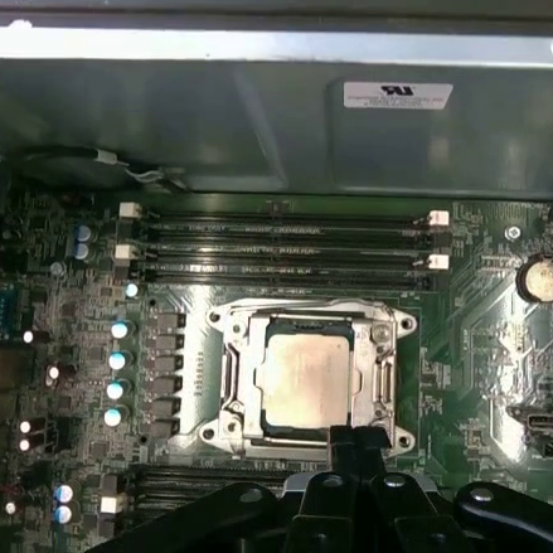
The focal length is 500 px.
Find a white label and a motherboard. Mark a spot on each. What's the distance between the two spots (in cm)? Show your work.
White label: pixel (394, 96), depth ~ 14.7 cm
Motherboard: pixel (170, 345), depth ~ 24.3 cm
Difference in the image plane ~ 13.2 cm
Depth difference = 24.3 - 14.7 = 9.6 cm
Distance = sqrt(difference in the image plane**2 + depth difference**2) = sqrt(13.2**2 + 9.6**2) = 16.3 cm
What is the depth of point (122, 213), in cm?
24.1
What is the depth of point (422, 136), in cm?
17.7
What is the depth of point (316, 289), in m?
0.251
